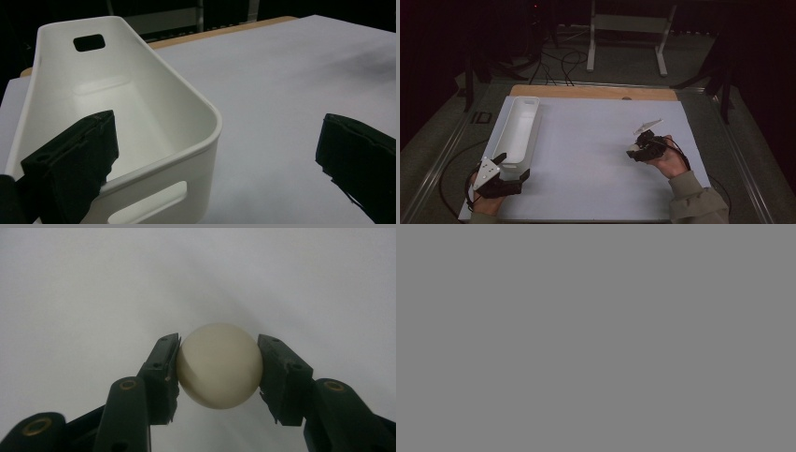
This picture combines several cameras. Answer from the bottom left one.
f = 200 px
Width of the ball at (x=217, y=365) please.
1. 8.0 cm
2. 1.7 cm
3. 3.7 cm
3.
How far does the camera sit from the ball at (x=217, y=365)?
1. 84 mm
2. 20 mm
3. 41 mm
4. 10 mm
1.
